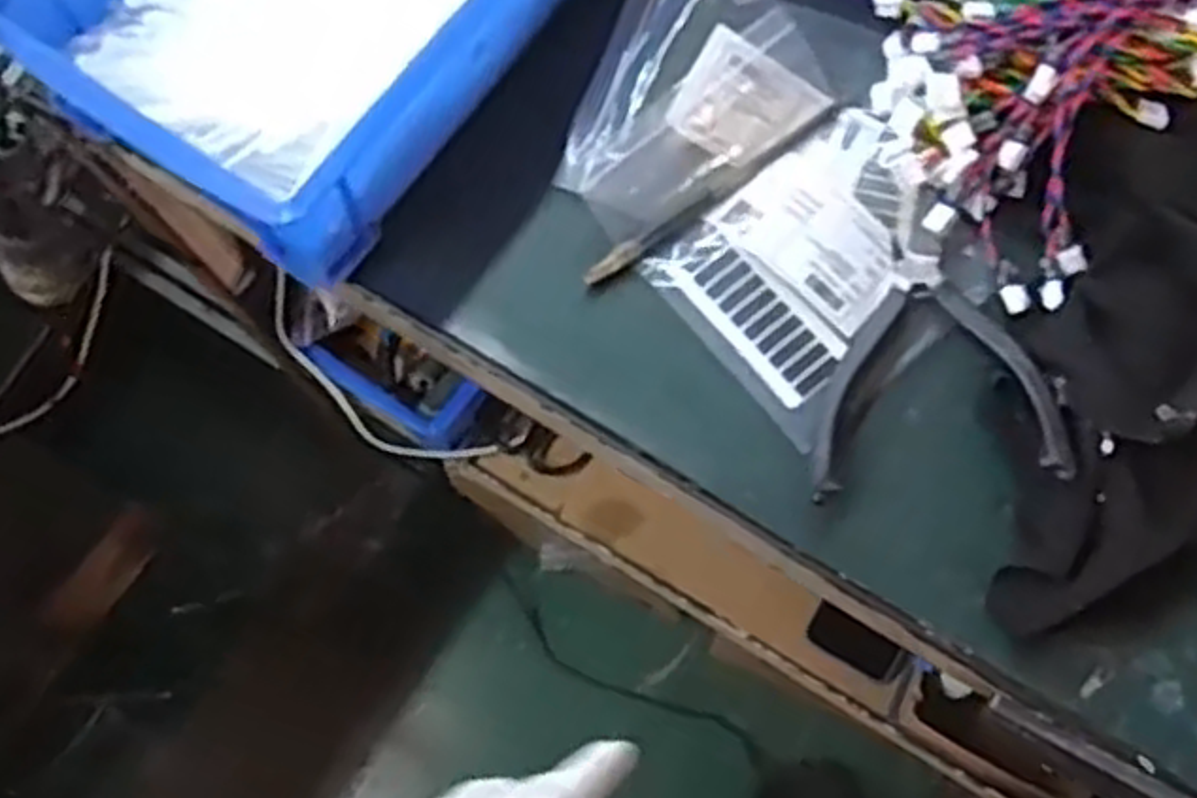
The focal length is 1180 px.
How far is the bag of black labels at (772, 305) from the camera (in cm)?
61.5
